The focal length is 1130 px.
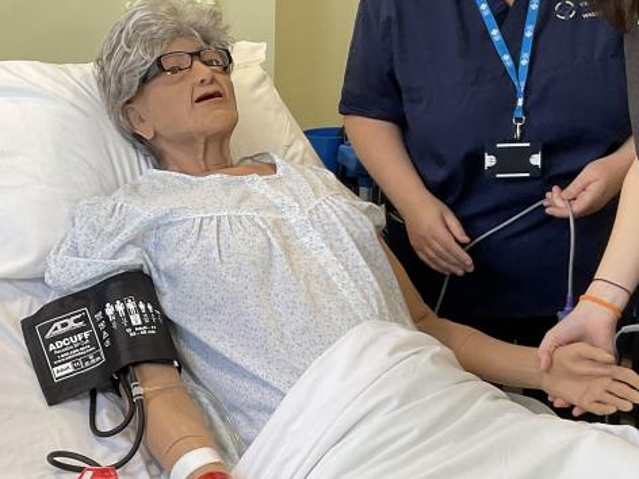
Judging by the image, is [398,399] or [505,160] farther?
[505,160]

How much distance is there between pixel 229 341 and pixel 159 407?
0.15 m

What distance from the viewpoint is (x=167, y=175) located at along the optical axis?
188 centimetres

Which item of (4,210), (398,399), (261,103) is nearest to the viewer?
(398,399)

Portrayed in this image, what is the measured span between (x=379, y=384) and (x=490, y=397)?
0.58ft

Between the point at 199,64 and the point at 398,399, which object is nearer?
the point at 398,399

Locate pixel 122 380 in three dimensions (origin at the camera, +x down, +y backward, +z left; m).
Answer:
(0.21, -1.68, 0.29)

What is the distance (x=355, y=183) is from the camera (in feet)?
9.20

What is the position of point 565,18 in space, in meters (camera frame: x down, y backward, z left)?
(-0.37, -1.95, -0.41)

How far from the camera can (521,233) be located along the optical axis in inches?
79.9

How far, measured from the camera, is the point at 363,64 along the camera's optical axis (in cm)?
209

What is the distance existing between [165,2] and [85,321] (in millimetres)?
613

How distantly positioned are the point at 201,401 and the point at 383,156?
638mm

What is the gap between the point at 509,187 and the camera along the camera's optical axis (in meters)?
2.01

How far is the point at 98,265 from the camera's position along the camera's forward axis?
5.64ft

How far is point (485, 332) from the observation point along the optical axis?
2141mm

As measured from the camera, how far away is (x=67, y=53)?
2.58 meters

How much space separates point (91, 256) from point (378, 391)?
52 centimetres

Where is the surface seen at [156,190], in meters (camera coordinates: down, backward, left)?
(-0.08, -1.85, 0.27)

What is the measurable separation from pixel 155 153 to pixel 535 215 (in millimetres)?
675

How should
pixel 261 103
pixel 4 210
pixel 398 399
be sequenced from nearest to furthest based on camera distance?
pixel 398 399 < pixel 4 210 < pixel 261 103

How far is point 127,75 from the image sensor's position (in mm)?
1915
